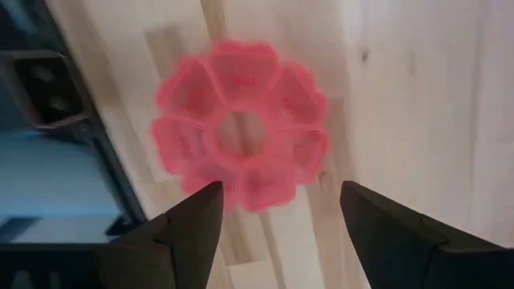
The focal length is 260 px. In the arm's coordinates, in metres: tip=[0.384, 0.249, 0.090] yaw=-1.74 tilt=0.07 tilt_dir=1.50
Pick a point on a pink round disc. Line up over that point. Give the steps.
Pink round disc: at (241, 124)
Going straight down, the gripper lands at: (281, 134)
Gap right in the picture ≈ -0.031 m
Gap up in the picture ≈ 0.001 m
Picture right, in the arm's axes = (cos(yaw), sin(yaw)) = (cos(-1.74), sin(-1.74)) = (-0.168, -0.986)
Picture up, in the arm's axes = (-sin(yaw), cos(yaw)) = (0.986, -0.168)
Move = gap right * picture right + gap up * picture up = -0.031 * (-0.168, -0.986) + 0.001 * (0.986, -0.168) = (0.006, 0.030) m
New position = tip + move = (0.384, 0.249) + (0.006, 0.030) = (0.390, 0.279) m
Length of the move = sqrt(0.006^2 + 0.030^2) = 0.031 m
Lined up before moving (within 0.02 m)? 0.031 >= 0.02, so no
